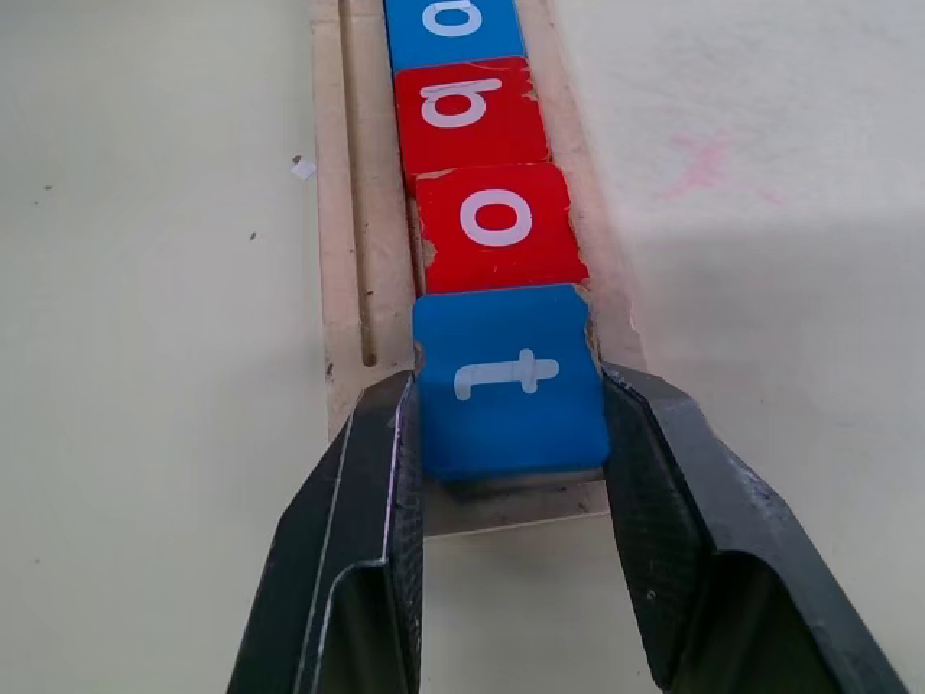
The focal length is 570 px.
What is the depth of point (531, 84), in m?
0.126
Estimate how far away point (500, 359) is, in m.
0.094
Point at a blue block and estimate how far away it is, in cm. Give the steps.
Location: (522, 415)
Edge pixels: (503, 291), (517, 474)
Span in pixels = √((517 - 503)² + (474 - 291)²) = 184 px
True span ≈ 3.1 cm
Distance from the camera = focal length · true span / span in pixels = 570 · 3.1 / 184 = 9.6 cm
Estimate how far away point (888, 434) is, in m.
0.101
